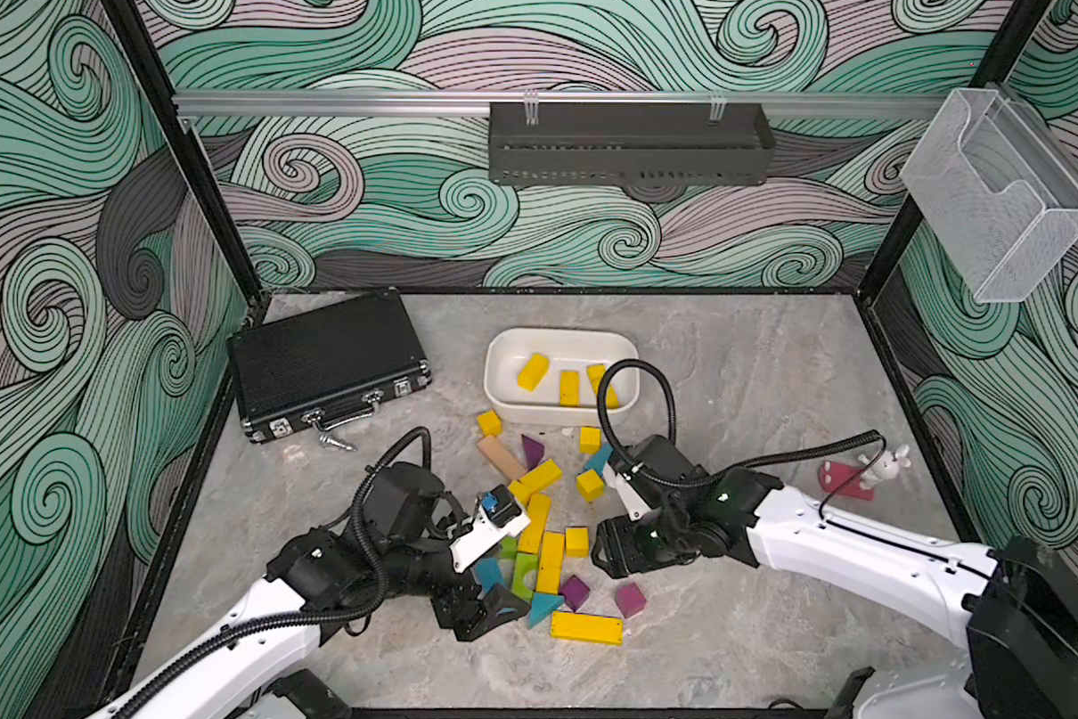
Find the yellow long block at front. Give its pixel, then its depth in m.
(587, 628), 0.836 m
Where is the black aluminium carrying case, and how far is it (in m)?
(290, 371), 1.040 m
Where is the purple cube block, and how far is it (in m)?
(574, 592), 0.856 m
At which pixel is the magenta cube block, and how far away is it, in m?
(630, 599), 0.863 m
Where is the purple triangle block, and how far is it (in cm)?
(533, 451), 99.5 cm
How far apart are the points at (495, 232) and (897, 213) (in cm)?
71.5
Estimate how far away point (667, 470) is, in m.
0.658
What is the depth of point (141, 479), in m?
0.933
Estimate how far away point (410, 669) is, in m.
0.809
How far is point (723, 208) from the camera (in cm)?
114.8
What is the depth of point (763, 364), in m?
1.128
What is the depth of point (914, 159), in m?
0.973
